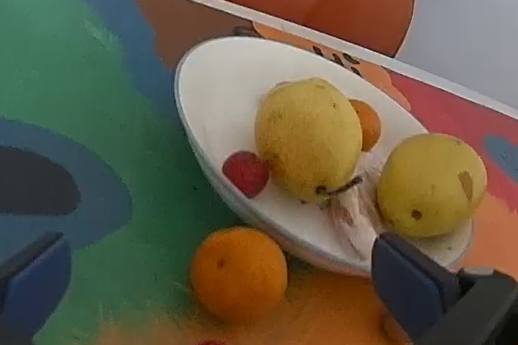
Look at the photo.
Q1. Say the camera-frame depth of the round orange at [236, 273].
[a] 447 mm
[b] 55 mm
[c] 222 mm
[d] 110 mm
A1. c

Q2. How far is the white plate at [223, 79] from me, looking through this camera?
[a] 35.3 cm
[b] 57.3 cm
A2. a

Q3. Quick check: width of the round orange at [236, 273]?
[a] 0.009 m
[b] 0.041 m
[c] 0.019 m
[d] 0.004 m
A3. b

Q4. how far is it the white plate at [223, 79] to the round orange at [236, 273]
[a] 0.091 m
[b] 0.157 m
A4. b

